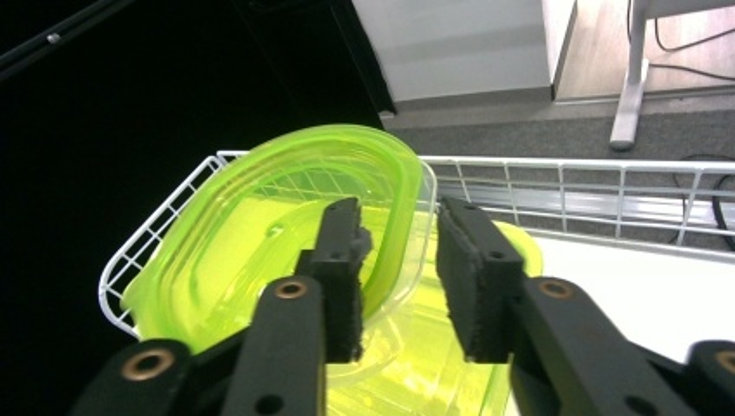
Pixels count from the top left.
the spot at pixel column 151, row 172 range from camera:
43.4 inches
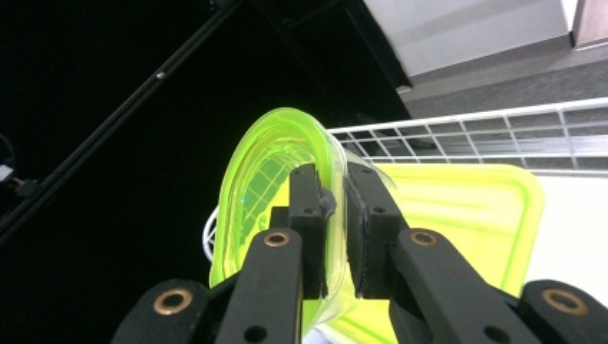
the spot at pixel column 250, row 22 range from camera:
50.2 inches
